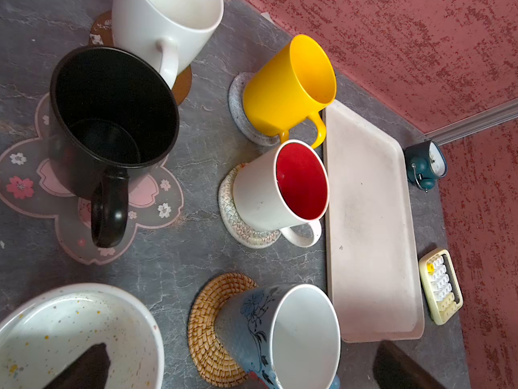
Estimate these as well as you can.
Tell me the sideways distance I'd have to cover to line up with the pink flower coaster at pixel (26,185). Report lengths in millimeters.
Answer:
It comes to 173 mm left.
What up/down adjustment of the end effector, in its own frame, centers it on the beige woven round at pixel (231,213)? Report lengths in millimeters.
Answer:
It's 71 mm down in the gripper's frame.
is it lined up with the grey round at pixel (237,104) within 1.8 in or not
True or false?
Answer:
true
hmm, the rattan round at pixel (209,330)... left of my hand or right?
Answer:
Left, no doubt.
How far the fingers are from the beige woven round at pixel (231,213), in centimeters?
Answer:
Estimated at 23.8 cm.
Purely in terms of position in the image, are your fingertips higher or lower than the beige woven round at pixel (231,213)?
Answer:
In the image, the fingertips appear lower than the beige woven round at pixel (231,213).
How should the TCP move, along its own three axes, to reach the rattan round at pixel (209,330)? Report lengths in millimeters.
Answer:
It's 31 mm left, 150 mm down and 136 mm forward.
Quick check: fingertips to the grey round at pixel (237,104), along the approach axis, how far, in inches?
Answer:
Looks like 12.8 in.
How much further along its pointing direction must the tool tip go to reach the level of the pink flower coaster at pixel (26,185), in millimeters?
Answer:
Estimated 145 mm.
